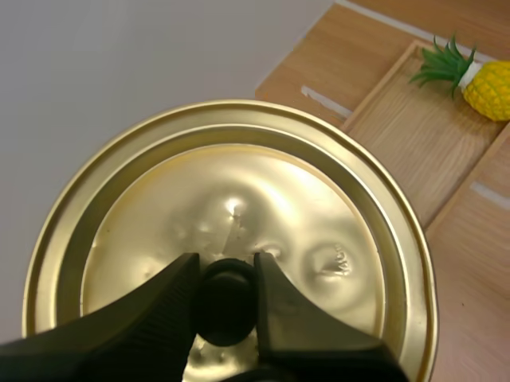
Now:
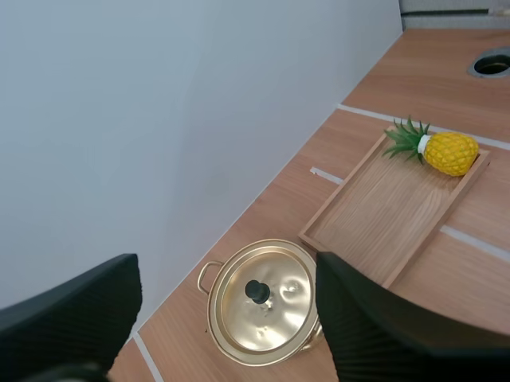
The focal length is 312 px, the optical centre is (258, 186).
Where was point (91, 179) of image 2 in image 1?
out of view
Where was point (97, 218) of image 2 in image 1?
out of view
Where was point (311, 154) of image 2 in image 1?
[302, 67]
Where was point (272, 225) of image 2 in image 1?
hidden
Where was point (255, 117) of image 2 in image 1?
out of view
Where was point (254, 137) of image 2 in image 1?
[235, 33]
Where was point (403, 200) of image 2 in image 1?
[428, 146]
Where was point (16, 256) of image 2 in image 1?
out of view
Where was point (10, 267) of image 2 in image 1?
out of view
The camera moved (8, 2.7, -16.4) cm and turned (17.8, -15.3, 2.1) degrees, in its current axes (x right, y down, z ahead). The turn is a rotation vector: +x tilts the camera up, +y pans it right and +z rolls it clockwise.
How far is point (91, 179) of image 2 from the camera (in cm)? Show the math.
Match in image 1: out of view, so can't triangulate
Estimated depth ≈ 41.2 cm
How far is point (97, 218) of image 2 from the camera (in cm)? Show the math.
Match in image 1: out of view, so can't triangulate
Estimated depth ≈ 43.8 cm
